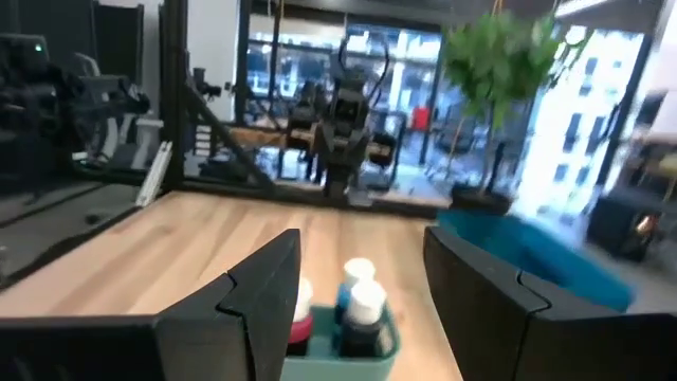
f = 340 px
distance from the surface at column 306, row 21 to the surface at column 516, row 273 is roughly 502.5 cm
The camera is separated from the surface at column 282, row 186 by 80.8 cm.
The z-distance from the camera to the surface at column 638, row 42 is 355.9 cm.
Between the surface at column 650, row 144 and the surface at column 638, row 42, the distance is 112.7 cm.
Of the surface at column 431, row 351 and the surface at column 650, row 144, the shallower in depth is the surface at column 431, row 351.
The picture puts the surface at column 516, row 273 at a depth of 7.4 cm.
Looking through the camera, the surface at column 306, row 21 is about 456.0 cm away.
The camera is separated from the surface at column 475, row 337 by 7.7 cm.
